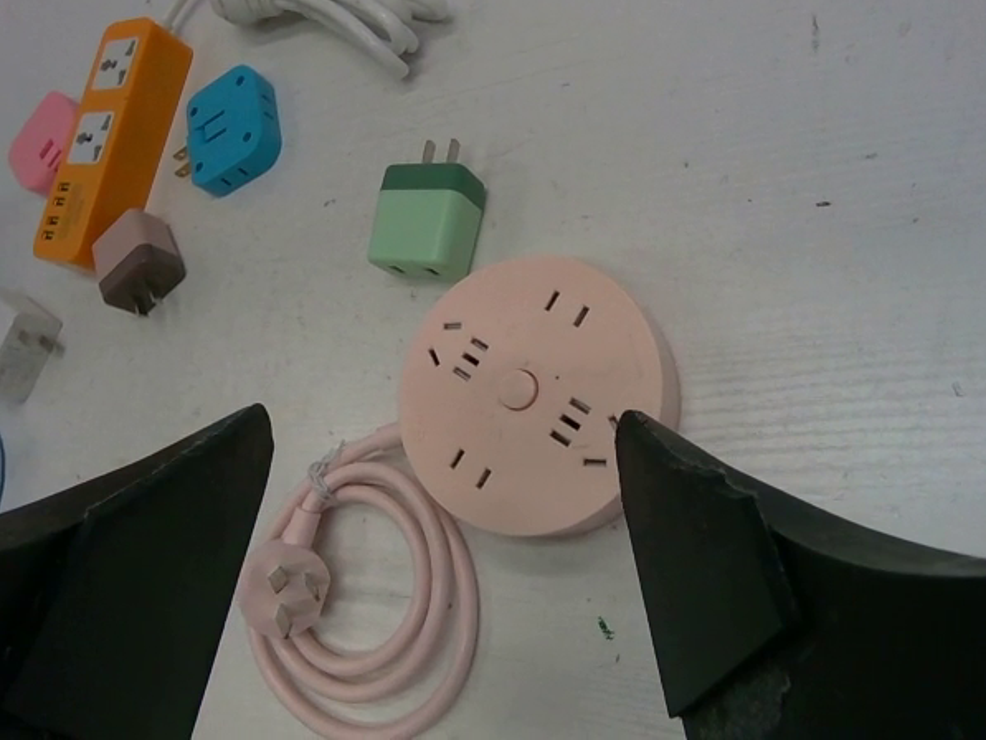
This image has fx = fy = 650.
[request] If this photo were flipped top-to-bottom, which side of the white charger plug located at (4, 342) would the pink round socket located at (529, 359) be on: left or right?
[reply] right
[request] Imagine walking toward the camera from a point far beyond both objects along its line of sight. Which would you reach first, the pink round socket or the white charger plug?
[reply] the white charger plug
[request] Which one, the pink round socket or the white charger plug, is not the leftmost of the two?
[reply] the pink round socket
[request] Is it correct to say that the pink round socket sits farther from the camera than the white charger plug?
[reply] no
